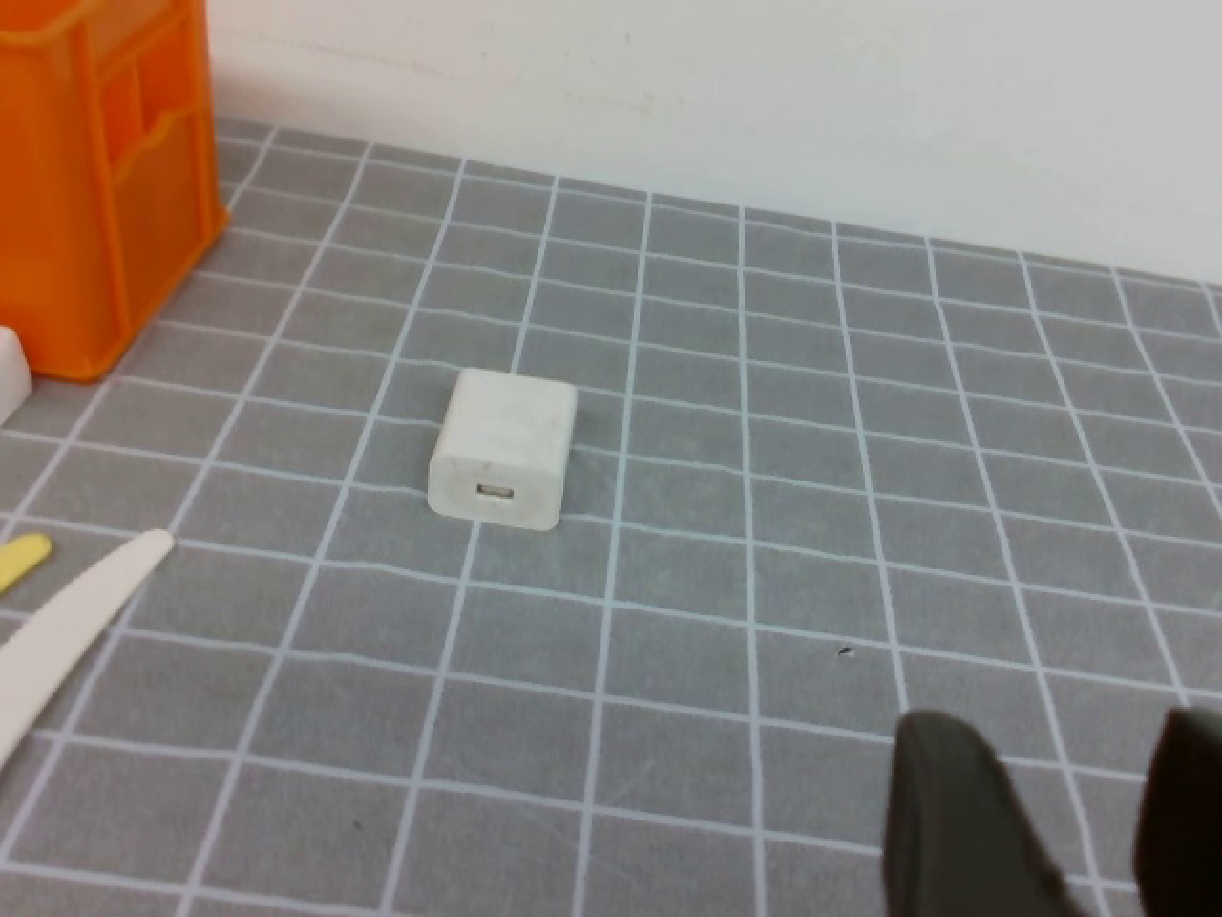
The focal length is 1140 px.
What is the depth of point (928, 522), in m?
0.43
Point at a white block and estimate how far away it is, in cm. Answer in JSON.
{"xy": [503, 449], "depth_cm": 39.0}
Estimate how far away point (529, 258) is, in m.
0.53
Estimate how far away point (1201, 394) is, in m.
0.52
